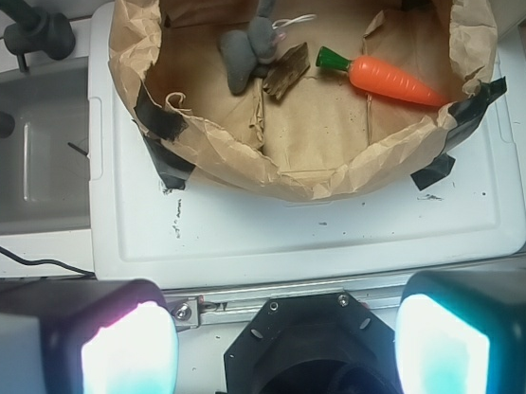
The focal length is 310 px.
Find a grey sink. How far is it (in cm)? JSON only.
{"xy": [34, 148], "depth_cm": 44.1}
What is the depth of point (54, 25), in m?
0.337
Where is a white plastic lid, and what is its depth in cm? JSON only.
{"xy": [317, 234], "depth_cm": 31.3}
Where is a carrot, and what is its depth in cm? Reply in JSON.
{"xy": [396, 81], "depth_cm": 29.2}
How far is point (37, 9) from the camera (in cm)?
32.5
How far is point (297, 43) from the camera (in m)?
0.319
